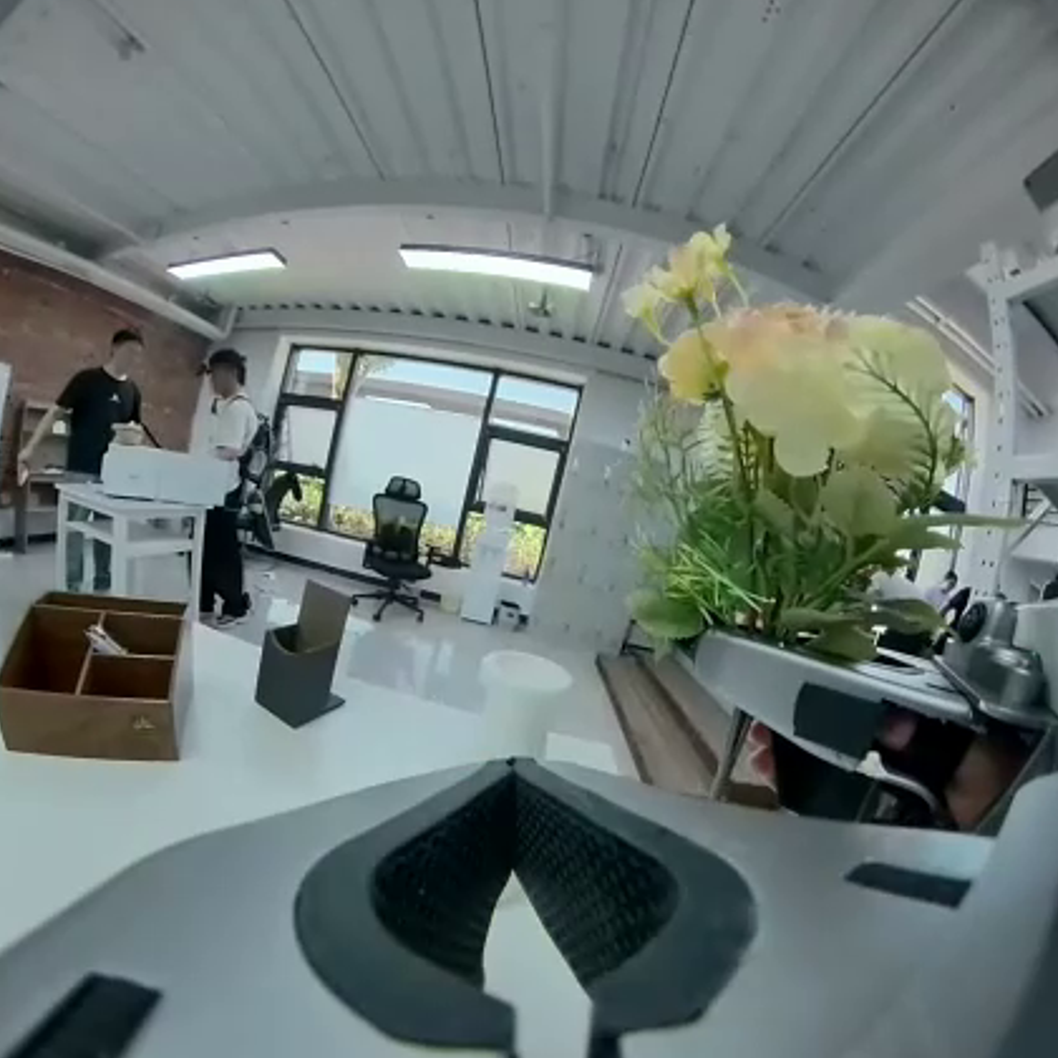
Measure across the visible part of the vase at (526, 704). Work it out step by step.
Actual size ≈ 5.0 cm
Opposite edges: (484, 704), (560, 704)
Size in pixels = 560 - 484 = 76 px
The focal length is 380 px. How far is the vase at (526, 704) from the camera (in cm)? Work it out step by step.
Depth = focal length × actual size / size in pixels = 380 × 5.0 / 76 = 25.0 cm
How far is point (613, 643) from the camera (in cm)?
328.7
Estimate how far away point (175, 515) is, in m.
1.556
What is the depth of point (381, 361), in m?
3.700
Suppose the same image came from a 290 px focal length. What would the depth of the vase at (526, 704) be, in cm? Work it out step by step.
Depth = focal length × actual size / size in pixels = 290 × 5.0 / 76 = 19.1 cm
